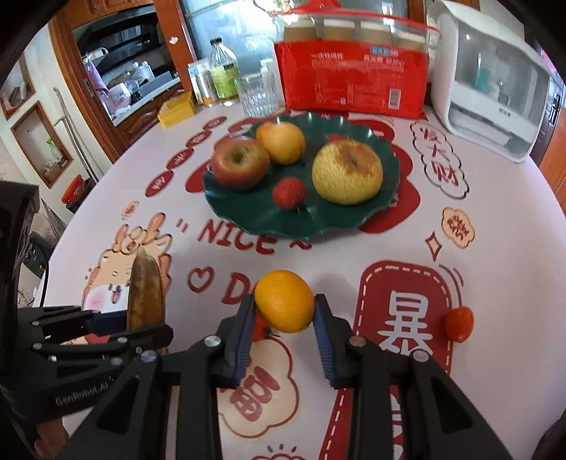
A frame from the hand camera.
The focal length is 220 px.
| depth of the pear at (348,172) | 0.18 m |
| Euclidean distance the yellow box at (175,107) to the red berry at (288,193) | 0.50 m |
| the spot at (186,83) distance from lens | 0.51 m |
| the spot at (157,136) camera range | 0.46 m |
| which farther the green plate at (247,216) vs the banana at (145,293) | The green plate |
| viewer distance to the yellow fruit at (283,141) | 0.23 m |
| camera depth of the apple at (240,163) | 0.22 m |
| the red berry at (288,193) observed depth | 0.20 m |
